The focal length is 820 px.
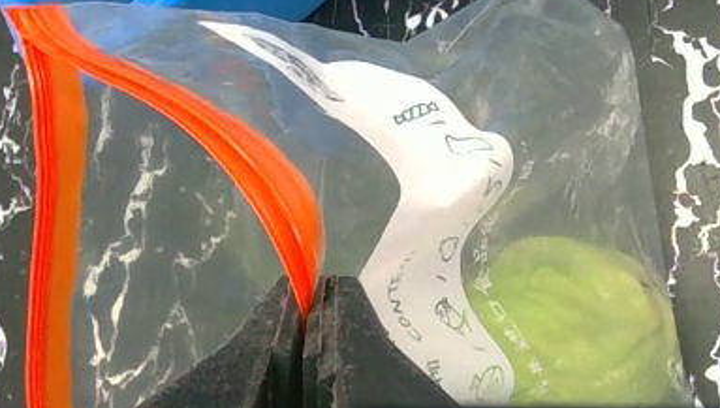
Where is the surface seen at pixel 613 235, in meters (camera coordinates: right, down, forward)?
(0.110, 0.014, 0.353)

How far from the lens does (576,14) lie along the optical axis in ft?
1.294

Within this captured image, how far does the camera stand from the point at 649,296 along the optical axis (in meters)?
0.353

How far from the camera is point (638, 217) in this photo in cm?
36.4

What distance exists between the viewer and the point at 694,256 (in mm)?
360

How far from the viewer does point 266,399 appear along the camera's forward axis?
3.67 inches

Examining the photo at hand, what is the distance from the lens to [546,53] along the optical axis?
0.390m

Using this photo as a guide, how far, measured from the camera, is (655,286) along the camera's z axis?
35.8cm

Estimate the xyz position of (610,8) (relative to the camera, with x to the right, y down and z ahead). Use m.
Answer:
(0.120, -0.094, 0.391)

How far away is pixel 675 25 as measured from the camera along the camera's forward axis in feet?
1.234

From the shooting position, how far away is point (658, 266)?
36.3cm
